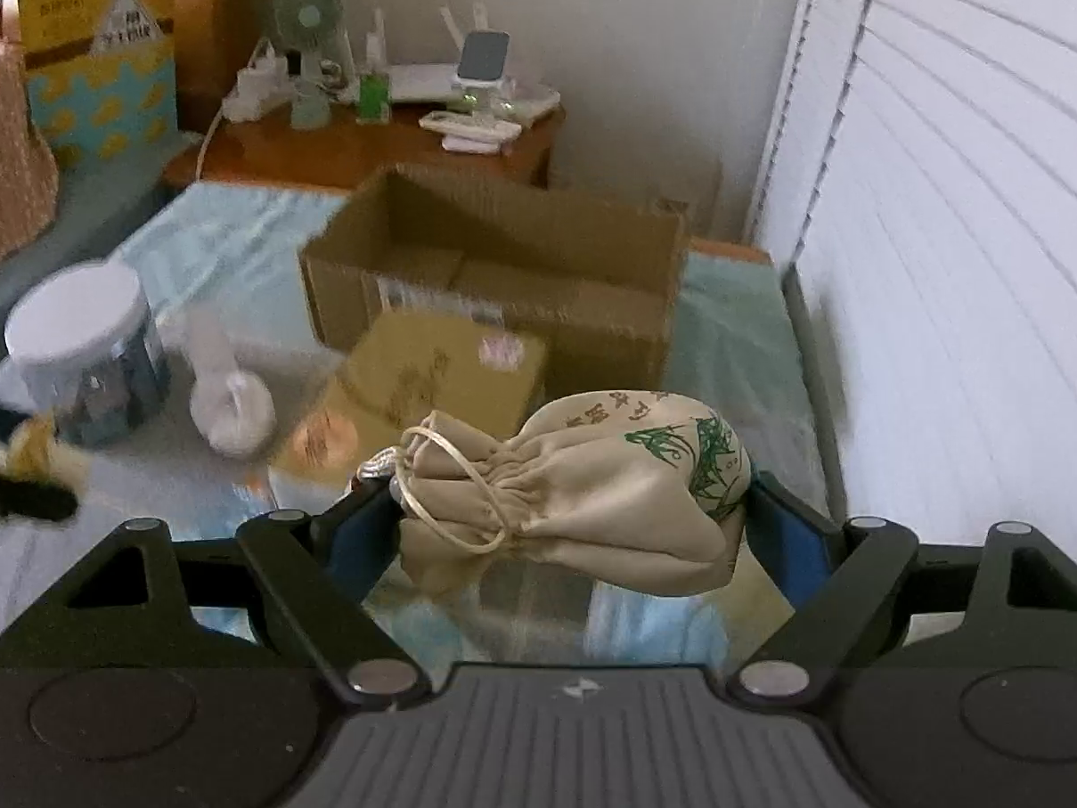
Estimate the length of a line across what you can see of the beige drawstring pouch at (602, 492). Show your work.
True size ≈ 6.5 cm
Edge pixels: (395, 492), (743, 493)
Size in pixels = sqrt((743 - 395)^2 + (493 - 492)^2) = 348 px
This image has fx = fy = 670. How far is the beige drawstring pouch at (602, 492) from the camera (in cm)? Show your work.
Distance from the camera = focal length * true size / size in pixels = 670 * 6.5 / 348 = 12.5 cm
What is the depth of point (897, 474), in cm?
30.6
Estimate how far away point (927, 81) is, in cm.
33.1
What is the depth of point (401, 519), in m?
0.116
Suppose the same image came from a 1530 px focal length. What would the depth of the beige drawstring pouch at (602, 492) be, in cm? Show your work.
Distance from the camera = focal length * true size / size in pixels = 1530 * 6.5 / 348 = 28.6 cm
